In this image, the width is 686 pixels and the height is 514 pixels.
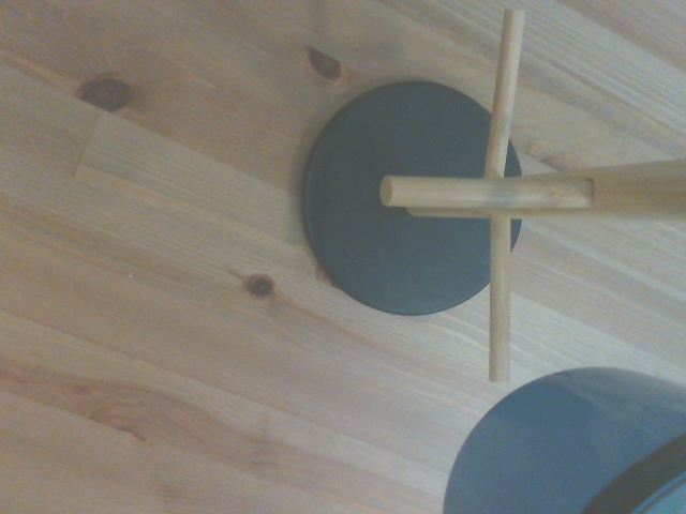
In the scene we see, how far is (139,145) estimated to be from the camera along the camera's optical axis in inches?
16.42

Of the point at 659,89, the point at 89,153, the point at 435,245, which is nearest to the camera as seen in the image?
the point at 89,153

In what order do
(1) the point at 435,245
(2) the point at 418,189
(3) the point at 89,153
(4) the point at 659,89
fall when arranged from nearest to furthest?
(2) the point at 418,189
(3) the point at 89,153
(1) the point at 435,245
(4) the point at 659,89

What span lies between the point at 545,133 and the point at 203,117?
0.787ft

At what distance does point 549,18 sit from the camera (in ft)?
1.51

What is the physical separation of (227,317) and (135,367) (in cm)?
6.7

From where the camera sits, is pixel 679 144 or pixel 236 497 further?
pixel 679 144

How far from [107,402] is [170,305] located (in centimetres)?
7.4

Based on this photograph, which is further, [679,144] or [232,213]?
[679,144]

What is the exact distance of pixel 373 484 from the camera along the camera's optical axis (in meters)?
0.47

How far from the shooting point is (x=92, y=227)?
416 mm

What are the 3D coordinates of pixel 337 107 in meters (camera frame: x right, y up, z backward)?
(-0.002, 0.106, -0.438)

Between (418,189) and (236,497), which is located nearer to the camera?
(418,189)

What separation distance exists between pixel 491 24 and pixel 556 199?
0.27 meters

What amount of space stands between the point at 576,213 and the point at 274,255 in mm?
235

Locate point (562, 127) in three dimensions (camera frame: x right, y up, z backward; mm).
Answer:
(160, 99, -470)

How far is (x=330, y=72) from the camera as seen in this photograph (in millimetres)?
435

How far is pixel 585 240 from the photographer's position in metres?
0.48

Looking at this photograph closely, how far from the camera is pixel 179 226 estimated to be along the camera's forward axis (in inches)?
16.75

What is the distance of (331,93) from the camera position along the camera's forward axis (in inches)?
17.18

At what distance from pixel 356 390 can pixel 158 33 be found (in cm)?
27.1

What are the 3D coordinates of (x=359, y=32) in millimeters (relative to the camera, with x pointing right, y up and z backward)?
(13, 156, -436)

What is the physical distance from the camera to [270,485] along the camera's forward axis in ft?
1.48
